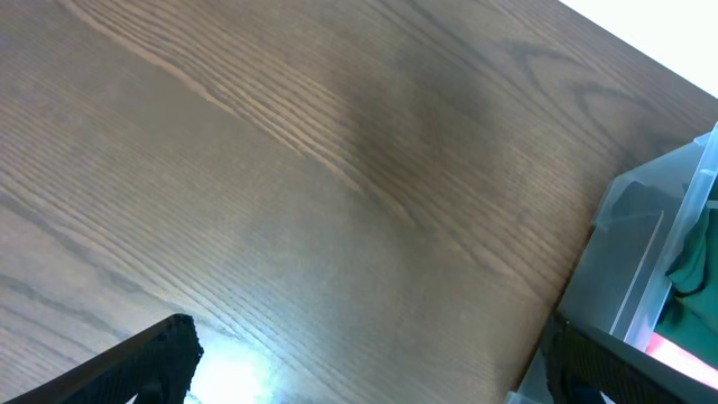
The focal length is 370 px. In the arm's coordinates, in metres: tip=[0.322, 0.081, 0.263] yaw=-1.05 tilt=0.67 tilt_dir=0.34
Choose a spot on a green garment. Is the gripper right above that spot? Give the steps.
Green garment: pixel (687, 326)
Spot straight below the gripper: (321, 291)
Offset right in the image ≈ 0.270 m
Offset up in the image ≈ -0.021 m
Image right, in the arm's axes = (cos(yaw), sin(yaw)) = (cos(-1.05), sin(-1.05)) = (0.498, -0.867)
Image up, in the arm's axes = (-sin(yaw), cos(yaw)) = (0.867, 0.498)
Move = offset right · image right + offset up · image up = 0.270 · (0.498, -0.867) + (-0.021) · (0.867, 0.498) = (0.116, -0.245) m
Target = tip + move = (0.322, 0.081) + (0.116, -0.245) = (0.438, -0.164) m
Distance to move = √(0.116² + (-0.245)²) = 0.271 m
Lined up (within 0.02 m)? 0.271 ≥ 0.02, so no
